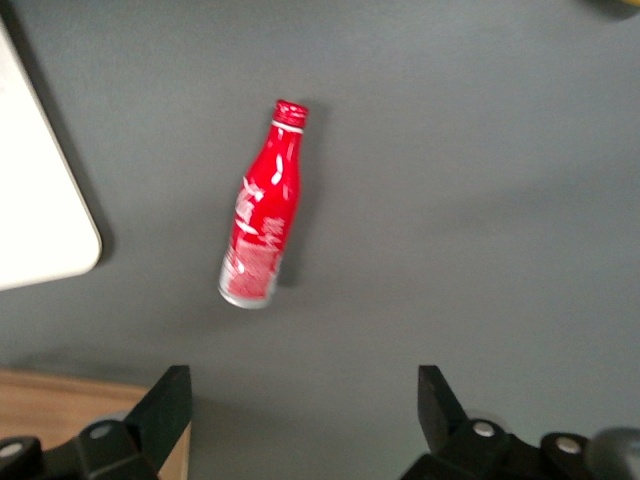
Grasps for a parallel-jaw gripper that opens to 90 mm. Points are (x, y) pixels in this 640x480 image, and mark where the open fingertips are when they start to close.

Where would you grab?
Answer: [[229, 194], [306, 214]]

